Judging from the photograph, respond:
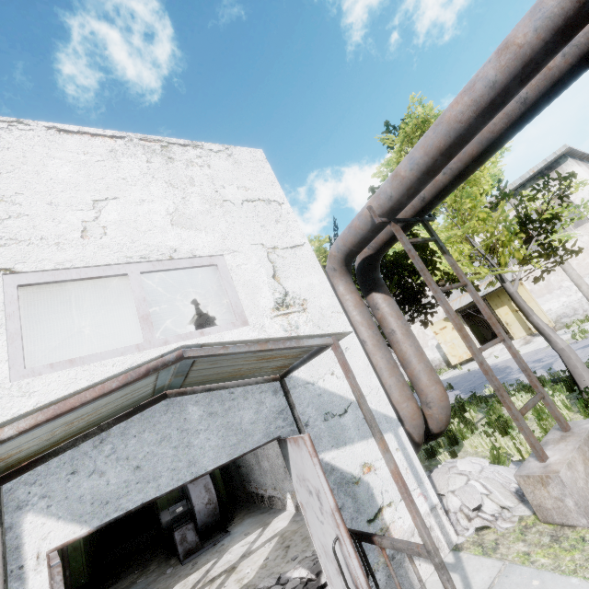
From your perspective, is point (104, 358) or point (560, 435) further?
point (560, 435)

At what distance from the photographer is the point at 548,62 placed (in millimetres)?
3375

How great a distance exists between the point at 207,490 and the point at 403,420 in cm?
656

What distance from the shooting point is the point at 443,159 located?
171 inches

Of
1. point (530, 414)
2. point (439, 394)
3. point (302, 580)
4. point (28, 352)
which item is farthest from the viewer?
point (28, 352)

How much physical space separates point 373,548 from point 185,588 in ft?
17.5

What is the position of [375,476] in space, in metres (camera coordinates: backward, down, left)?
(-4.15, 2.56, -1.15)

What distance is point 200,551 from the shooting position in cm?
808

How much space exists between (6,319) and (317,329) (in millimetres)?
3969

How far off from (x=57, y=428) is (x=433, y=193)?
613cm

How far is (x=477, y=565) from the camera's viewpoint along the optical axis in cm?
362

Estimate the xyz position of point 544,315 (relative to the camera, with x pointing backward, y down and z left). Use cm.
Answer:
(-2122, 149, -1800)

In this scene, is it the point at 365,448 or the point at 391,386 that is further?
the point at 391,386

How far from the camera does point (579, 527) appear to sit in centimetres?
350

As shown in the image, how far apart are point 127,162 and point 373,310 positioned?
226 inches

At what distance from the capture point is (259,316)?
4.63 meters

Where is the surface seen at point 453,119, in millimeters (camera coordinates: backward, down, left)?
(-3994, -2378, -2153)

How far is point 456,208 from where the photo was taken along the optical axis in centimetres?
771

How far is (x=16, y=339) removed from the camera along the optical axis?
321 cm

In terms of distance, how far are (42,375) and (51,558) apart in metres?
1.70

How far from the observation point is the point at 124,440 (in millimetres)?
3156

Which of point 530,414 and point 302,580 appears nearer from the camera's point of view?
point 302,580

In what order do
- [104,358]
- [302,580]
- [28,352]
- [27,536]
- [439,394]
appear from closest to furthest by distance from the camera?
[27,536], [104,358], [302,580], [439,394], [28,352]
